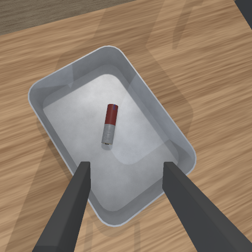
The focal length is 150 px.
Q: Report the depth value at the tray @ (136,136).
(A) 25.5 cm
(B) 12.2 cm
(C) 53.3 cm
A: (A)
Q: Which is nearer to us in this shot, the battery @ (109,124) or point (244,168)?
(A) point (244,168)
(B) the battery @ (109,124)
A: (B)
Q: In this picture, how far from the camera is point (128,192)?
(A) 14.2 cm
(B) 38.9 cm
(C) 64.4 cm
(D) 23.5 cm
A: (D)
